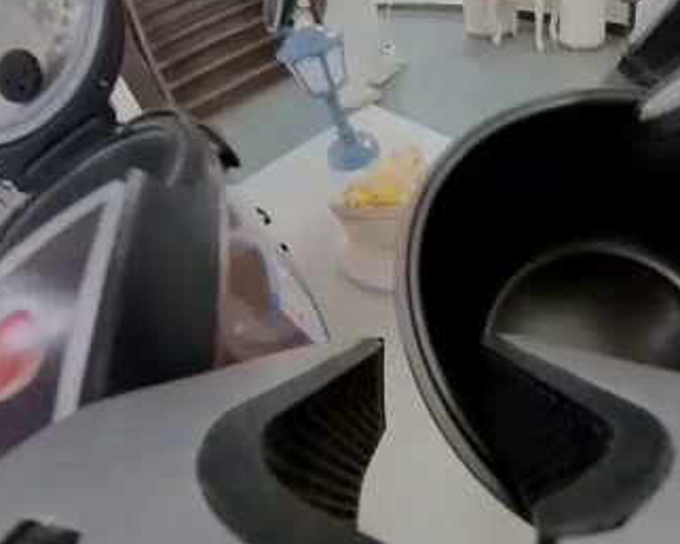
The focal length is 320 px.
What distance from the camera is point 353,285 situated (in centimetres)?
30.8

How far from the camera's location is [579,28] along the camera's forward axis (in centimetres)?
108.3

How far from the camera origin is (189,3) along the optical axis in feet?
7.501

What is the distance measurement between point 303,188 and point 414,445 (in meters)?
0.327

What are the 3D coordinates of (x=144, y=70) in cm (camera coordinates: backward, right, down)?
(-172.4, -133.9, -116.5)

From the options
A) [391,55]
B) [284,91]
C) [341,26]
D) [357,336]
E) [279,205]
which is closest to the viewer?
[357,336]

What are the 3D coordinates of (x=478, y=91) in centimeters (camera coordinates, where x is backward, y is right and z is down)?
(-130.6, 67.1, -89.4)

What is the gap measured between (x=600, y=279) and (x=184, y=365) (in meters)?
0.211

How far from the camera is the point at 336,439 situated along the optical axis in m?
0.102

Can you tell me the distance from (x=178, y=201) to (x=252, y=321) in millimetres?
49

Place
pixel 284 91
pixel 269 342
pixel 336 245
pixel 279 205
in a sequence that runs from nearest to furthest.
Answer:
pixel 269 342 < pixel 336 245 < pixel 279 205 < pixel 284 91

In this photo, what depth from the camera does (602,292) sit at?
15.6 cm

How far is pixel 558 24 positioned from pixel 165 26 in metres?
3.224

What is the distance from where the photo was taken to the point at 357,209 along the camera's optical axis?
0.280 m

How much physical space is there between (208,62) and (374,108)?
2481 mm

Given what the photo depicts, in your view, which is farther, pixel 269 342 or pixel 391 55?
pixel 391 55

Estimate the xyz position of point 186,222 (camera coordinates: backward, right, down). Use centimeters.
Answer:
(-10.1, -4.9, -1.4)

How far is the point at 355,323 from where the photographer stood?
28.7 centimetres

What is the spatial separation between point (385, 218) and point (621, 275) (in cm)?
19.1

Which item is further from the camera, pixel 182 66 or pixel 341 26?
pixel 182 66

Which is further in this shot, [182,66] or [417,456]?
[182,66]

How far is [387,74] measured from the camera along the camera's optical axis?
1.646m

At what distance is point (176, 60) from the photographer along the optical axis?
2230mm
